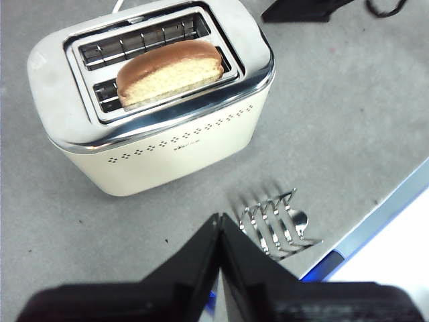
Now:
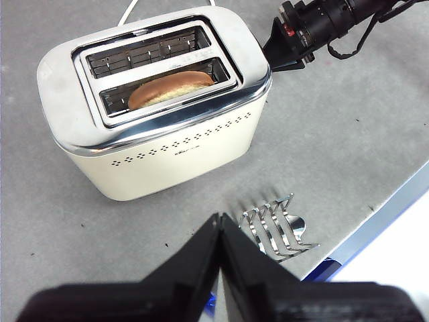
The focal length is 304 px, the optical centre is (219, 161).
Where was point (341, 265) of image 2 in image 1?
[343, 260]
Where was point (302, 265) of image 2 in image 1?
[304, 261]
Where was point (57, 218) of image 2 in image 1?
[55, 214]
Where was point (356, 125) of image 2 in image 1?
[361, 116]
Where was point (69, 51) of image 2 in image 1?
[61, 42]
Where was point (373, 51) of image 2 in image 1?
[378, 37]
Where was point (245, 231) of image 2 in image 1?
[246, 227]
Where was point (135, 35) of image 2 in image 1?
[130, 23]
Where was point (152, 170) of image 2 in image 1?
[151, 165]
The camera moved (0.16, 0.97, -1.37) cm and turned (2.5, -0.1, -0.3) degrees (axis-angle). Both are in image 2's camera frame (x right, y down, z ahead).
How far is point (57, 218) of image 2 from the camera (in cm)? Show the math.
In image 1: (55, 214)
Lens distortion: small
Corrected for the turn = (55, 214) rotated by (-2.5, 0.1, 0.3) degrees = (54, 227)
Disparity in y = 227 - 218 = 9 px, too small to triangulate
Estimated depth: about 44.3 cm
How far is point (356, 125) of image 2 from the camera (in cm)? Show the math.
In image 1: (361, 116)
Lens distortion: small
Corrected for the turn = (361, 116) rotated by (-2.5, 0.1, 0.3) degrees = (361, 130)
Disparity in x = 361 - 356 = 5 px, too small to triangulate
Estimated depth: about 54.0 cm
